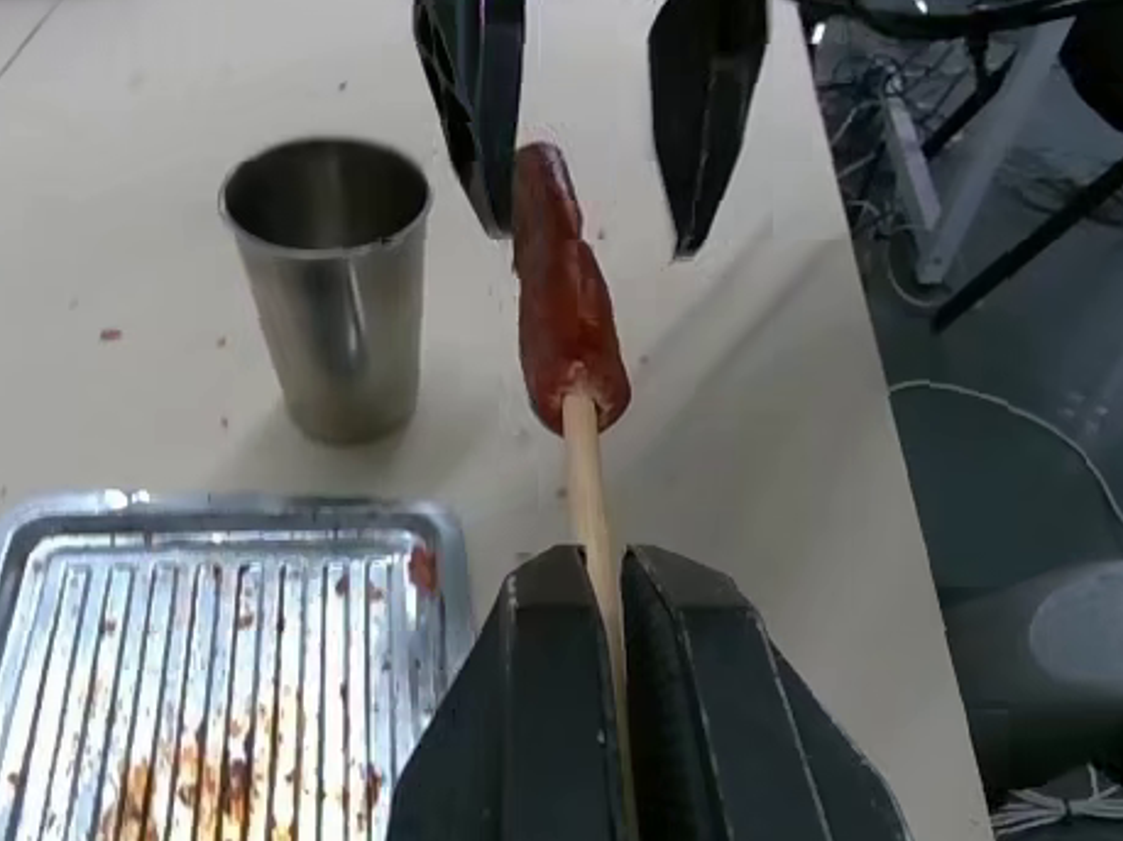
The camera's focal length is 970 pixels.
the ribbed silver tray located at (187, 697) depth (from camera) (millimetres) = 257
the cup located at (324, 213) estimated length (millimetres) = 92
